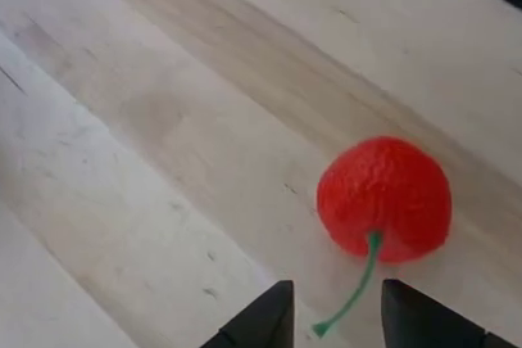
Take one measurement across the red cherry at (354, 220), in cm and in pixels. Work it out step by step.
Actual size ≈ 3.2 cm
Edges: (320, 176), (387, 262)
Size in pixels = √((387 - 320)² + (262 - 176)²) = 109 px
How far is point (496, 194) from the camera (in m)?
0.14
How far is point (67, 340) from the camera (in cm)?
13.6
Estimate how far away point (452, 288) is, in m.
0.13
